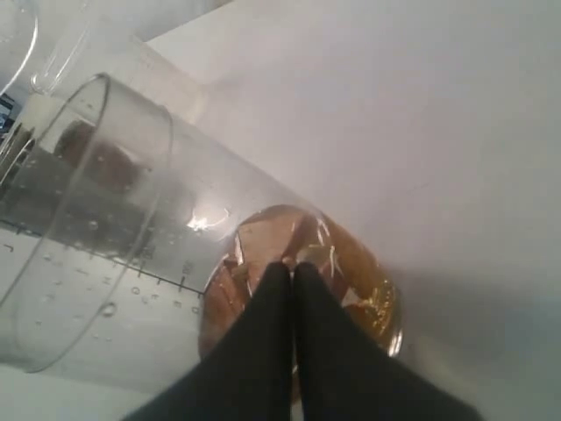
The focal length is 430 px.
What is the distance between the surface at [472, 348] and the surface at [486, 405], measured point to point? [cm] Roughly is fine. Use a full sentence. The actual distance between the surface at [472, 348] and the surface at [486, 405] is close to 2 cm.
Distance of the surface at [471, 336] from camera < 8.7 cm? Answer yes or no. no
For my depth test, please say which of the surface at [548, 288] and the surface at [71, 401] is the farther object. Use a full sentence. Between the surface at [548, 288] and the surface at [71, 401], the one lying at greater depth is the surface at [71, 401].
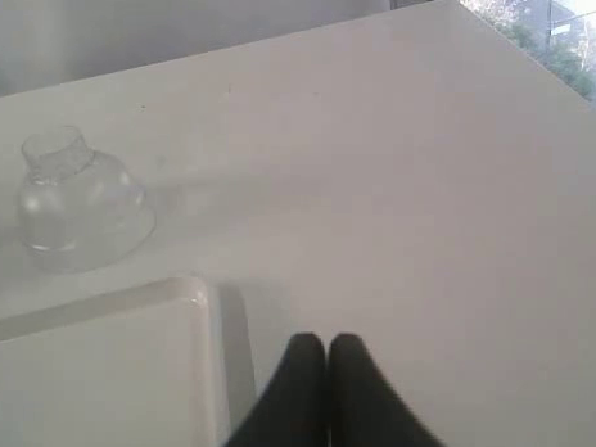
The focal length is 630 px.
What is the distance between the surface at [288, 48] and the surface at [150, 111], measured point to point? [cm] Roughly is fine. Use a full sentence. The actual distance between the surface at [288, 48] and the surface at [150, 111] is close to 17 cm.
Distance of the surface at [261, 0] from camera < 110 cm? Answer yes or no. yes
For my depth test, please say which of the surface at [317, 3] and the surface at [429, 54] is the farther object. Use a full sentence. Between the surface at [317, 3] and the surface at [429, 54], the one lying at greater depth is the surface at [317, 3].
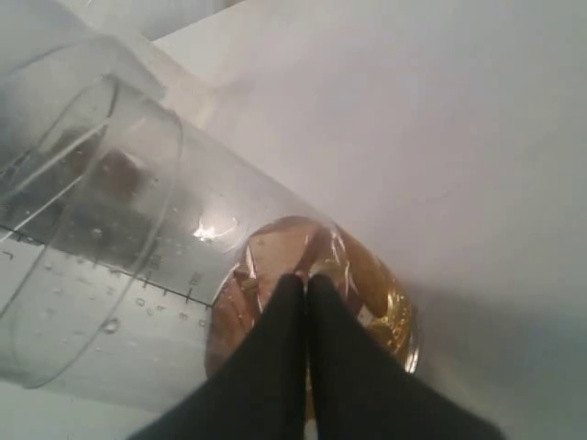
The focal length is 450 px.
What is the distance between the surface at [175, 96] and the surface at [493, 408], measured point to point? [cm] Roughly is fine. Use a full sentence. The actual distance between the surface at [175, 96] and the surface at [493, 408] is close to 42 cm.
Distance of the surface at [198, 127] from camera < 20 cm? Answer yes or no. no
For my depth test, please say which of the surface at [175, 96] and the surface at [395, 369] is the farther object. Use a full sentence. Between the surface at [175, 96] and the surface at [395, 369], the one lying at greater depth is the surface at [175, 96].
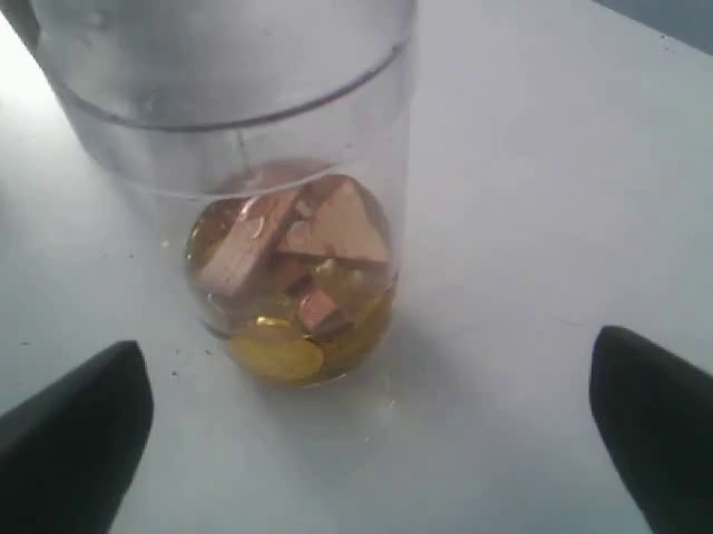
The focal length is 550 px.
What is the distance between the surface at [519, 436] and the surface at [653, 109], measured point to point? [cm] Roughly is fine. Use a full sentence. The actual distance between the surface at [519, 436] and the surface at [653, 109] is close to 24 cm.
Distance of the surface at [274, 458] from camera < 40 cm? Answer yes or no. yes
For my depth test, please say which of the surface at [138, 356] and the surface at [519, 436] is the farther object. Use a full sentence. Between the surface at [138, 356] and the surface at [519, 436], the one lying at greater depth is the surface at [519, 436].
